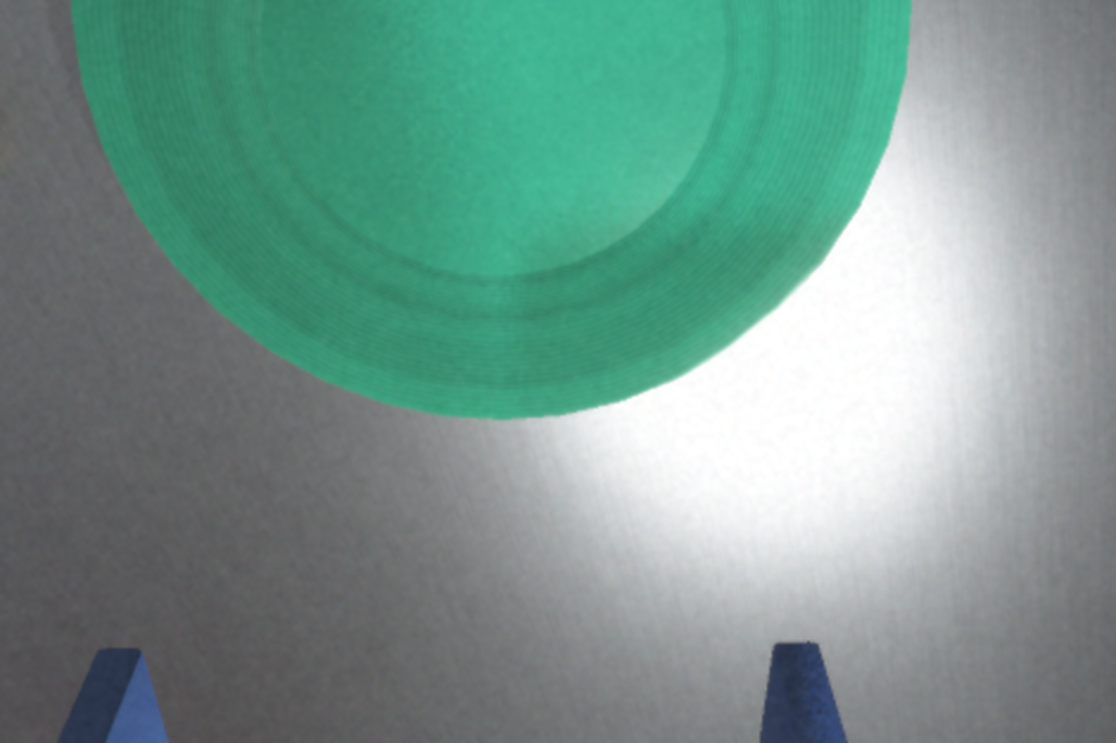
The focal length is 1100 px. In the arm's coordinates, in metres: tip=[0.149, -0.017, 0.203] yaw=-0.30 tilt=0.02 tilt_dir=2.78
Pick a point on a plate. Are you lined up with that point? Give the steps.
Plate: at (492, 84)
Going straight down, the gripper lands at: (524, 47)
Error right in the picture: about -0.010 m
Error up in the picture: about -0.012 m
Picture right, in the arm's axes = (cos(yaw), sin(yaw)) = (cos(-0.30), sin(-0.30)) = (0.955, -0.296)
Picture up, in the arm's axes = (-sin(yaw), cos(yaw)) = (0.296, 0.955)
Move = error right * picture right + error up * picture up = -0.010 * (0.955, -0.296) + (-0.012) * (0.296, 0.955) = (-0.013, -0.009) m
Goal = tip + move = (0.149, -0.017) + (-0.013, -0.009) = (0.136, -0.026) m
Length of the move = sqrt((-0.013)^2 + (-0.009)^2) = 0.016 m
Lined up (within 0.02 m)? 0.016 < 0.02, so yes
